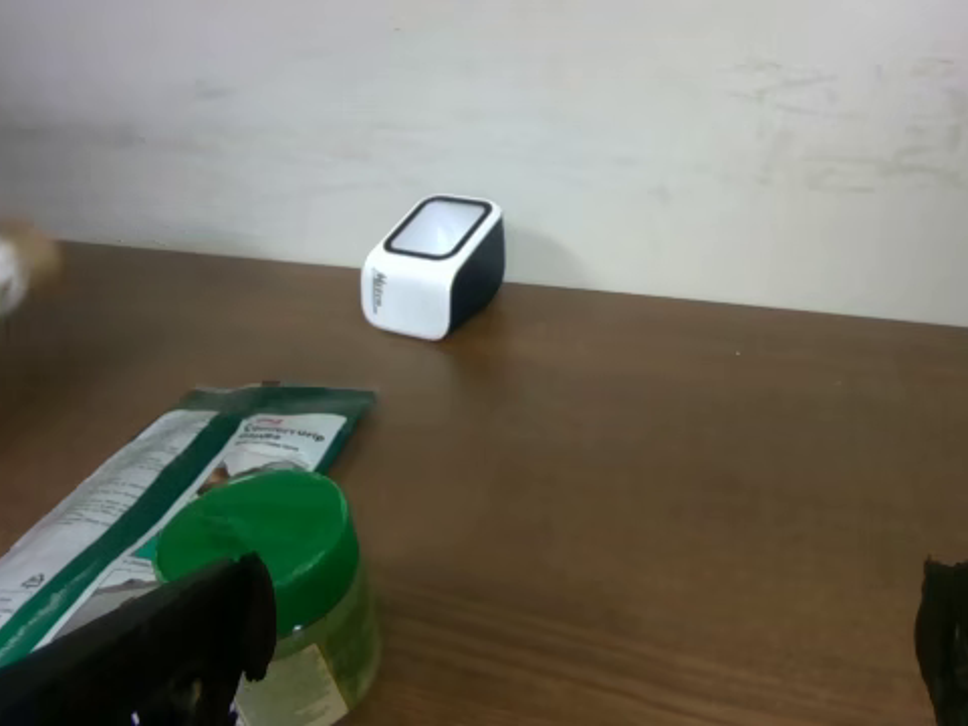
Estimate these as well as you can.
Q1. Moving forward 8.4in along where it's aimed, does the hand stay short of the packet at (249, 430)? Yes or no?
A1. Yes.

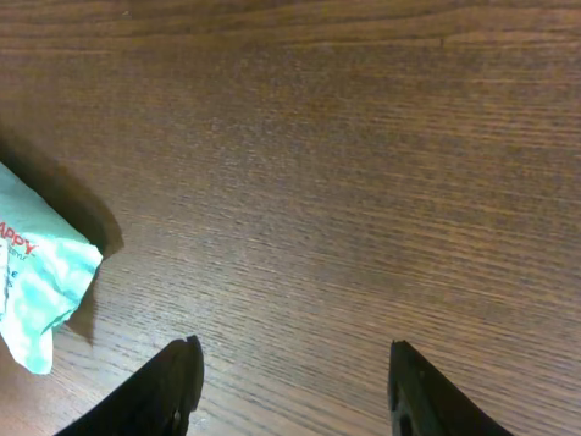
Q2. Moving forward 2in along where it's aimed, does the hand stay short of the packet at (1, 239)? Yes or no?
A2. Yes.

